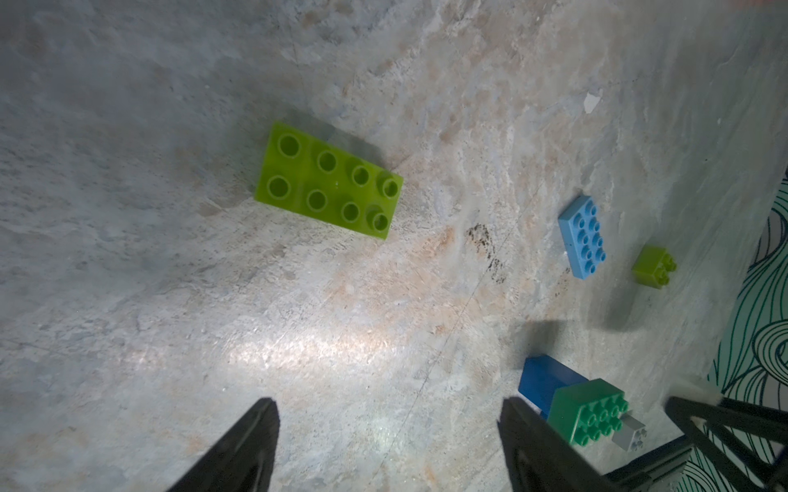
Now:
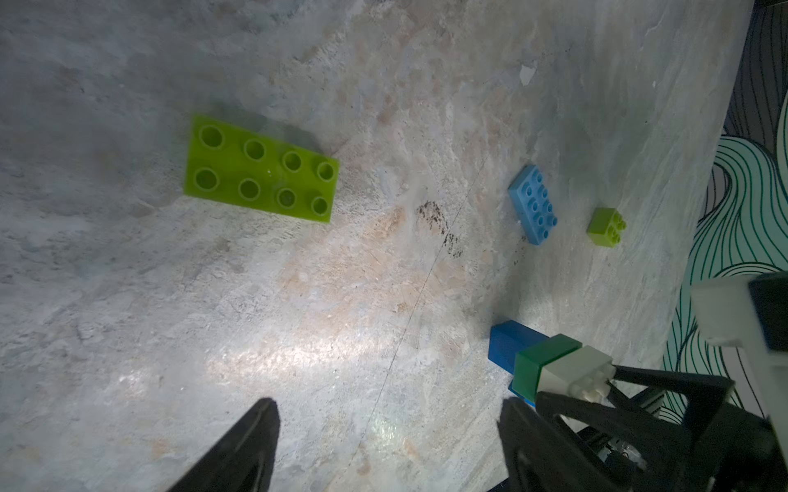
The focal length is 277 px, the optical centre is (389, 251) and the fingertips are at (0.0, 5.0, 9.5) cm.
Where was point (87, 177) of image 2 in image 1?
[164, 173]
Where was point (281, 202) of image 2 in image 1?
[344, 215]
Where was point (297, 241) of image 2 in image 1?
[348, 253]
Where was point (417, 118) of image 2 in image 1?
[478, 139]
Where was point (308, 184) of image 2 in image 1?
[371, 200]
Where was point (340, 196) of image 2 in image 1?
[395, 212]
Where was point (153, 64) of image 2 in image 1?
[238, 68]
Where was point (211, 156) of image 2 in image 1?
[286, 164]
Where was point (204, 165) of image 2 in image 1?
[278, 173]
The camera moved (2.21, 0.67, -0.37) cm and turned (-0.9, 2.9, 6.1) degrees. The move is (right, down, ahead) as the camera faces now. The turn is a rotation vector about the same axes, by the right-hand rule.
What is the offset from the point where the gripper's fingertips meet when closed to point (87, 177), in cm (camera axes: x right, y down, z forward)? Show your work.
Match in image 1: (164, 173)
Lens distortion: small
Corrected for the turn = (164, 173) rotated by (0.9, -2.9, -6.1) degrees = (131, 191)
Disparity in x = 131 - 87 = 44 px
Pixels from centre = 131 - 389 = -258 px
Depth = (focal length * move right - pixels from centre * move ahead) / disparity = (277 * 2.21 - (-258) * (-0.37)) / 44 = (612.17 - 95.46) / 44 = 516.71 / 44 = 11.7 cm
Right of the camera: about -12.8 cm
Down from the camera: about -2.9 cm
Offset = (right, down, depth) - fingertips = (-12.8, -2.9, 11.7) - (0.0, 5.0, 9.5) = (-12.8, -7.9, 2.2) cm
Would closing now pinch that exact spot? no
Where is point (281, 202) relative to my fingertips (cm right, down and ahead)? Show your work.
Match in image 1: (344, 215)
Lens distortion: small
Corrected for the turn = (344, 215) rotated by (0.9, -2.9, -6.1) degrees = (326, 216)
Disparity in x = 326 - 281 = 45 px
Pixels from centre = 326 - 389 = -63 px
Depth = (focal length * move right - pixels from centre * move ahead) / disparity = (277 * 2.21 - (-63) * (-0.37)) / 45 = (612.17 - 23.31) / 45 = 588.86 / 45 = 13.1 cm
Right of the camera = (x - centre x) * depth / focal length = (281 - 389) * 13.1 / 277 = -5.1 cm
Down from the camera = (y - centre y) * depth / focal length = (202 - 251) * 13.1 / 277 = -2.3 cm
Offset = (right, down, depth) - fingertips = (-5.1, -2.3, 13.1) - (0.0, 5.0, 9.5) = (-5.1, -7.3, 3.6) cm
Would closing now pinch that exact spot? no
